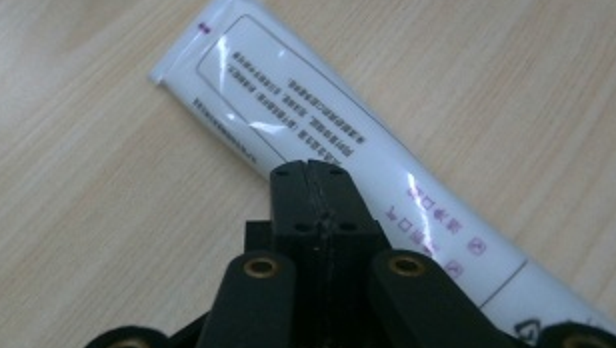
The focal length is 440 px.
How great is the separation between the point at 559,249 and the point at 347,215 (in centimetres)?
6.9

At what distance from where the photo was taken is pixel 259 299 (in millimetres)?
63

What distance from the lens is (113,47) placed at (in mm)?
161

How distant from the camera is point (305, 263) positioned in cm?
7.7

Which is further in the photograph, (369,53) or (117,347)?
(369,53)

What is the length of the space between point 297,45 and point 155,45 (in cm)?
5.7

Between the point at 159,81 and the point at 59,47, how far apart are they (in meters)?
0.050

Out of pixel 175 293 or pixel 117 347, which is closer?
pixel 117 347

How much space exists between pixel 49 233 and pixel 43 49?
0.263ft

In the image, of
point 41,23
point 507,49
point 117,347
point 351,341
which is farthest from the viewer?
point 41,23

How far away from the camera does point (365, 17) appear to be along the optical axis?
6.11 inches

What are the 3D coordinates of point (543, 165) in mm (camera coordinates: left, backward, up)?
(-66, -128, 3)

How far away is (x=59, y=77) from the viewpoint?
15.8 centimetres

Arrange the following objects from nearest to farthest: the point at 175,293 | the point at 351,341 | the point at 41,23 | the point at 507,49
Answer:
the point at 351,341 → the point at 175,293 → the point at 507,49 → the point at 41,23

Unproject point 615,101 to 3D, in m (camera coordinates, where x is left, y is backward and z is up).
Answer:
(-0.090, -0.134, 0.021)

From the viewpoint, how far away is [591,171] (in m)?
0.126

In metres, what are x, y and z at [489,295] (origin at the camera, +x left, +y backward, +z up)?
(-0.037, -0.094, -0.025)

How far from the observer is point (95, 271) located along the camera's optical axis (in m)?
0.126

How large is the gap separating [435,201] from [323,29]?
82mm

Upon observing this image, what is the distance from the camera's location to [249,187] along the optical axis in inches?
5.24

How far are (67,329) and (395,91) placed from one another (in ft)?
0.402

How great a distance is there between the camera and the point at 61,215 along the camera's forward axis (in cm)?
13.4

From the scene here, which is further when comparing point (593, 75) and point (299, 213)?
point (593, 75)
